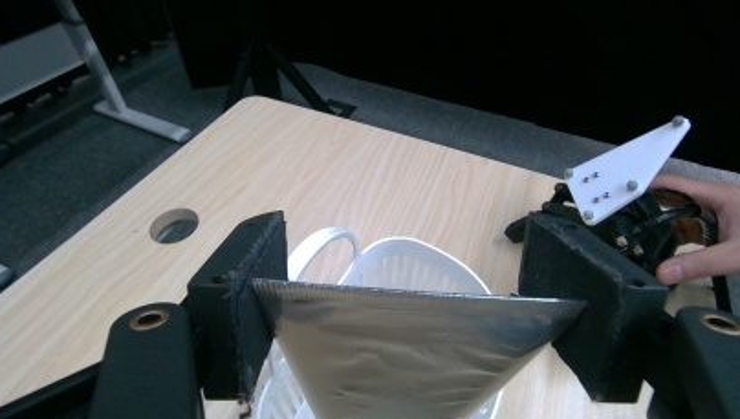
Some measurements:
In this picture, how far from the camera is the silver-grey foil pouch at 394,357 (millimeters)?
Around 75 millimeters
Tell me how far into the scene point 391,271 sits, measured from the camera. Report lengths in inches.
Around 11.8 inches
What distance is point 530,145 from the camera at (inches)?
Around 55.8 inches
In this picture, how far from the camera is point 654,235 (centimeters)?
Around 28.4 centimeters
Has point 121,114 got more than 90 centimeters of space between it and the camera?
Yes
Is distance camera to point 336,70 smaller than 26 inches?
No
